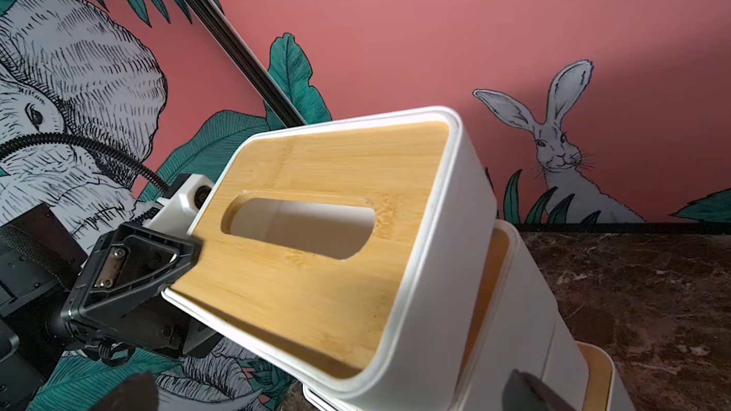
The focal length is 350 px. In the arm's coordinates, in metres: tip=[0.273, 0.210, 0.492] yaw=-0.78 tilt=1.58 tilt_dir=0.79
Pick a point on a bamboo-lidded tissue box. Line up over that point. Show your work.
Bamboo-lidded tissue box: pixel (339, 294)
Spot straight below the gripper: below the image
Gap right in the image ≈ -0.004 m
Gap up in the image ≈ 0.050 m
Image right, in the arm's axes = (cos(yaw), sin(yaw)) = (cos(-0.78), sin(-0.78)) = (0.711, -0.703)
Image up, in the arm's axes = (-sin(yaw), cos(yaw)) = (0.703, 0.711)
Move = gap right × image right + gap up × image up = -0.004 × (0.711, -0.703) + 0.050 × (0.703, 0.711) = (0.032, 0.038) m
Target = tip + move = (0.273, 0.210) + (0.032, 0.038) = (0.305, 0.248) m
Distance to move = √(0.032² + 0.038²) = 0.050 m
Lined up already (within 0.02 m)? 0.050 ≥ 0.02, so no
